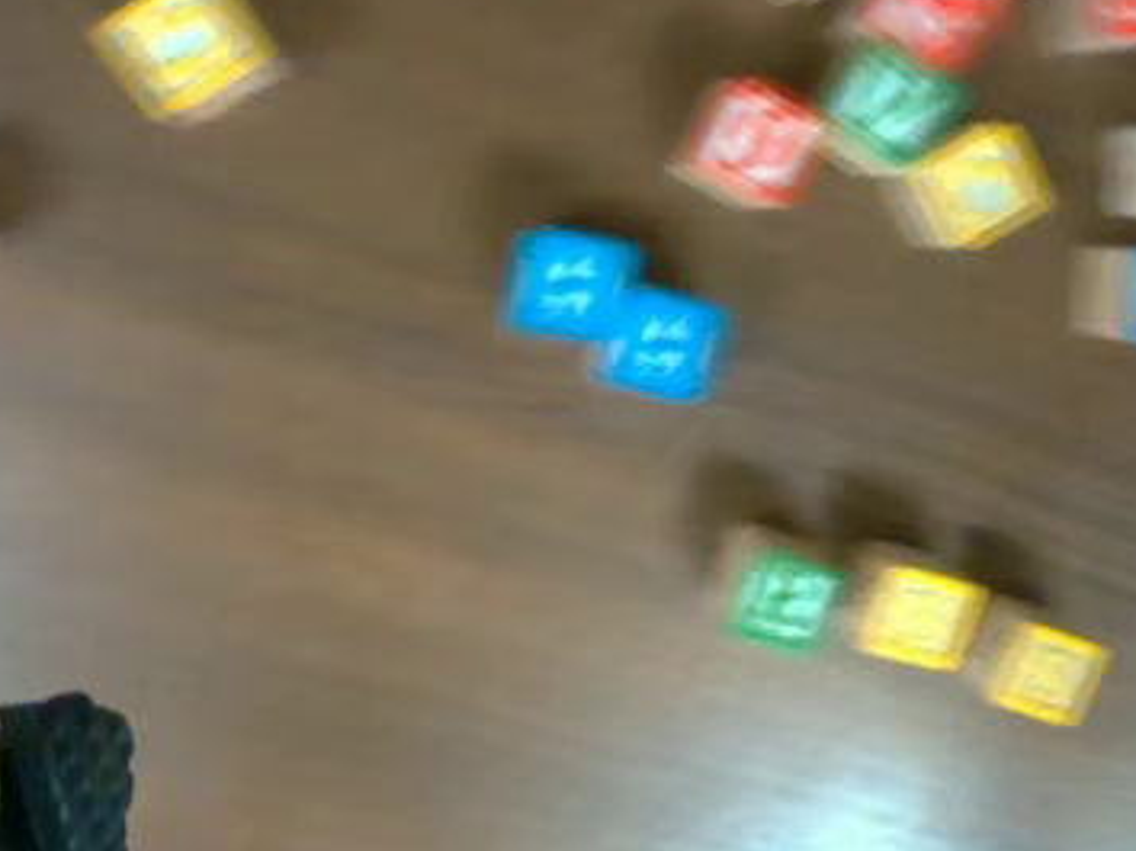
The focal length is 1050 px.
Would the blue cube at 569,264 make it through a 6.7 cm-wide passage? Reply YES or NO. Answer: YES
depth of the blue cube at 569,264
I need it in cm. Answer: Estimated at 31.3 cm.
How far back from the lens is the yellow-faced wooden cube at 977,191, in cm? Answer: Estimated at 32.6 cm.
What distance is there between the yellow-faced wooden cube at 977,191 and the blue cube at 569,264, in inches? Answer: It comes to 5.1 in.
